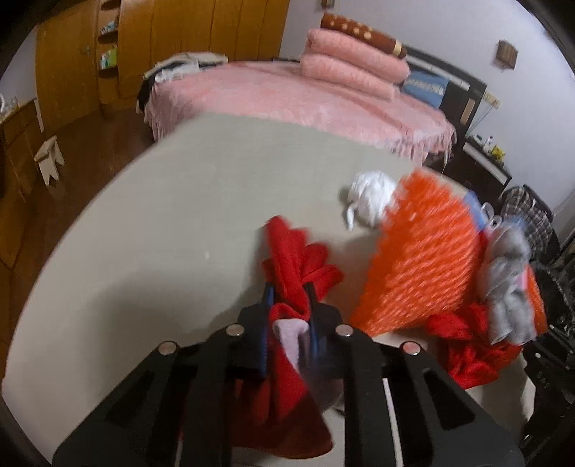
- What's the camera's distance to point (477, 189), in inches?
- Maybe 49.6 inches.
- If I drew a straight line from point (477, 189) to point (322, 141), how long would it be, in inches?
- Just about 68.5 inches.
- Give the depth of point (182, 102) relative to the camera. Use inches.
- Around 24.4 inches.
